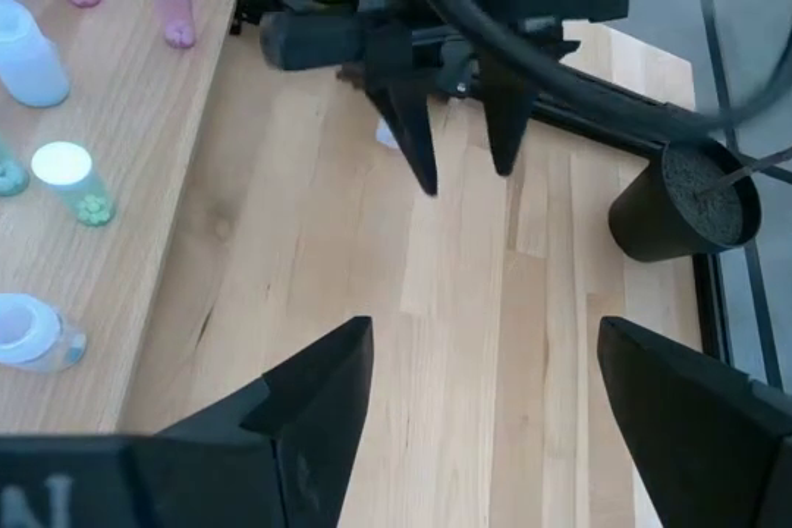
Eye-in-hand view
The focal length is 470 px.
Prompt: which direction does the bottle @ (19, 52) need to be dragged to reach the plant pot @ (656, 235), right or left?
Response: right

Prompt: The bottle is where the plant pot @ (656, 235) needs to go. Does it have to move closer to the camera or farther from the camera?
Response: closer

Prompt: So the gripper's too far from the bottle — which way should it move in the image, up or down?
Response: up

